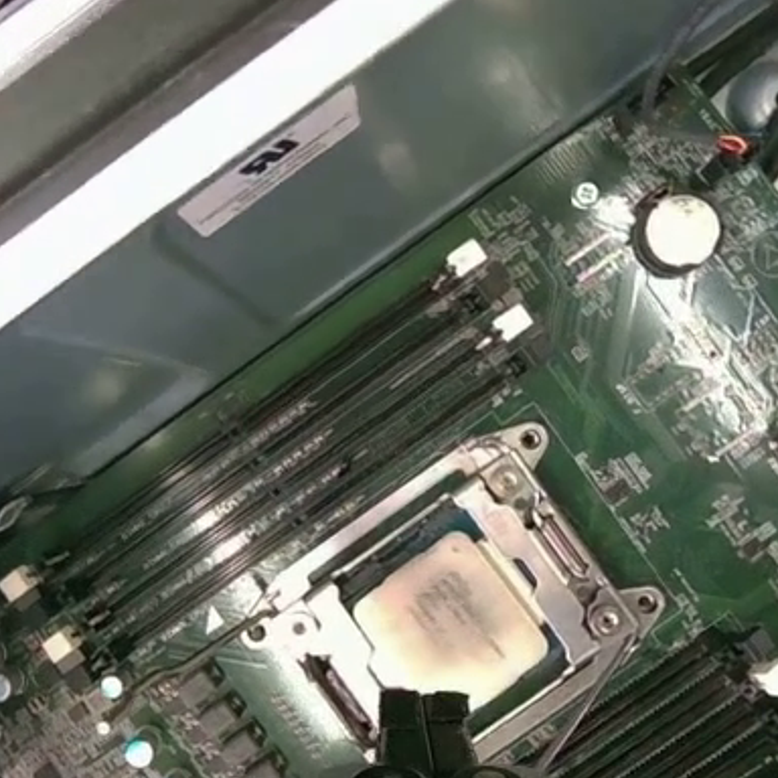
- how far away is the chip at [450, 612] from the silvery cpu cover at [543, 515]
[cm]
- 3.6 cm
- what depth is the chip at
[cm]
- 21.6 cm
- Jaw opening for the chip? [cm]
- 4.3 cm
